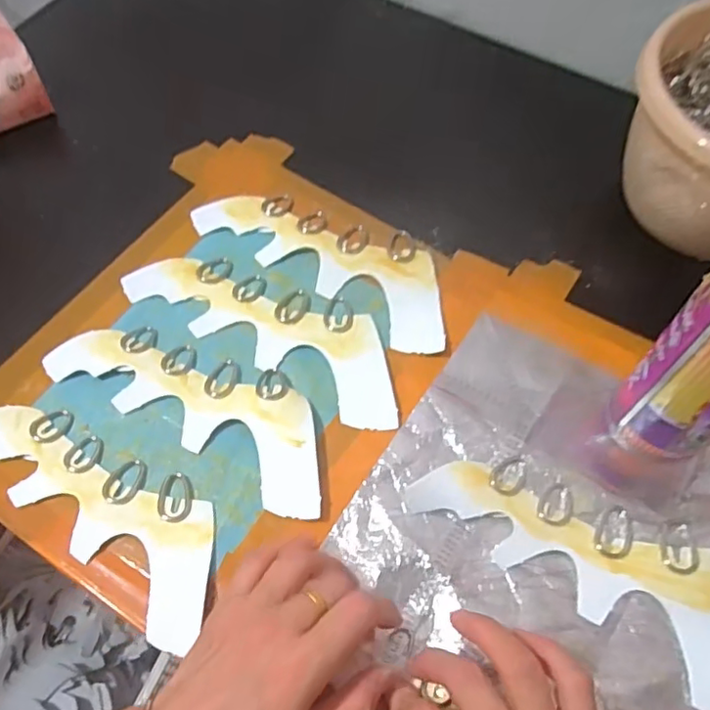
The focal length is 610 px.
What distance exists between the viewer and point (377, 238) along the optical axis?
494mm

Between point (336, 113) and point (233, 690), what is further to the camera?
point (336, 113)

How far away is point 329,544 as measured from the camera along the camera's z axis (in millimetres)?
353

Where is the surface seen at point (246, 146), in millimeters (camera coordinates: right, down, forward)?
(-95, -165, 548)

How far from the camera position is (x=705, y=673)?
327 millimetres

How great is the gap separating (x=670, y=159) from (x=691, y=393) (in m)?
0.173

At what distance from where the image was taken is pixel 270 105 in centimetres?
65.4

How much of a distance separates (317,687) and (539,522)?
0.179m

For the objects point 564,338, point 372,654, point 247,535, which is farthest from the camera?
point 564,338

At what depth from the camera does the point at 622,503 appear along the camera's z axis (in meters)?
0.381

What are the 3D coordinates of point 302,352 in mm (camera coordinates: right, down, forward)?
(-39, 3, 433)

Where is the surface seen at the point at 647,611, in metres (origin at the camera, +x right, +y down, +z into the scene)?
(0.166, 0.150, 0.345)

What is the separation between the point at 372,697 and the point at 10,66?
0.548 meters

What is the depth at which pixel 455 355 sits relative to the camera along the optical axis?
0.437 m

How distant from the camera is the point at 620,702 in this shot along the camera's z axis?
31.7cm

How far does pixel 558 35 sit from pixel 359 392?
457 millimetres

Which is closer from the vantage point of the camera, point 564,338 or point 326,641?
point 326,641

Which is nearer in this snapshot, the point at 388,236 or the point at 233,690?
the point at 233,690

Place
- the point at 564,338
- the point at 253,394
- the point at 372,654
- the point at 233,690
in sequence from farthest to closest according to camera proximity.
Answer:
the point at 564,338
the point at 253,394
the point at 372,654
the point at 233,690

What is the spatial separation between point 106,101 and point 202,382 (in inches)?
11.66

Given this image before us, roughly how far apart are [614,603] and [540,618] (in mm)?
44

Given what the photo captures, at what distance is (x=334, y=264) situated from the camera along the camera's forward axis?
1.562 feet

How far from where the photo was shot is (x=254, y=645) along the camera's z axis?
261mm
